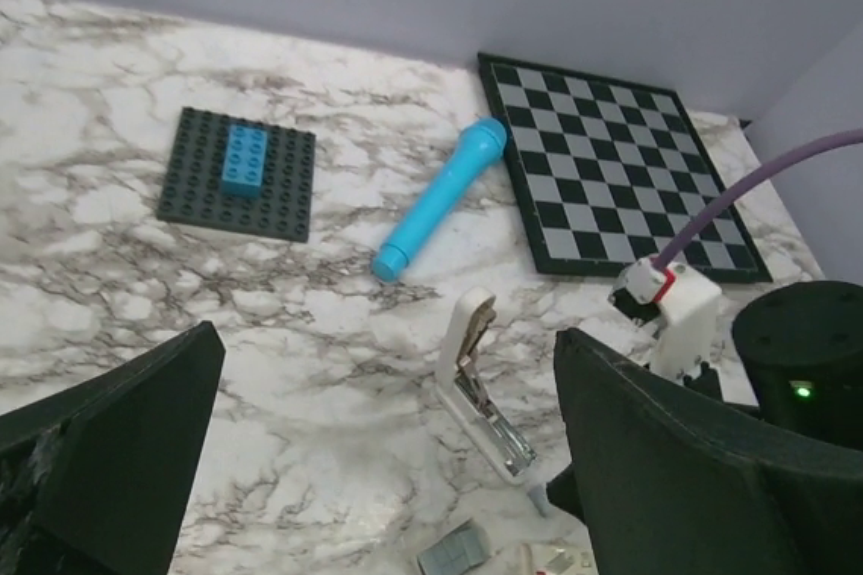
> Which is the more faraway one, the blue cylinder or the blue brick? Answer in JSON.
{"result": "blue cylinder"}
> Tell me the width of the blue brick in the real world. [centimeters] Answer in JSON.
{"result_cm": 3.2}
> Along the viewing direction, how far away is the checkerboard at pixel (610, 167)? [centimeters] Answer in JSON.
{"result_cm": 70.2}
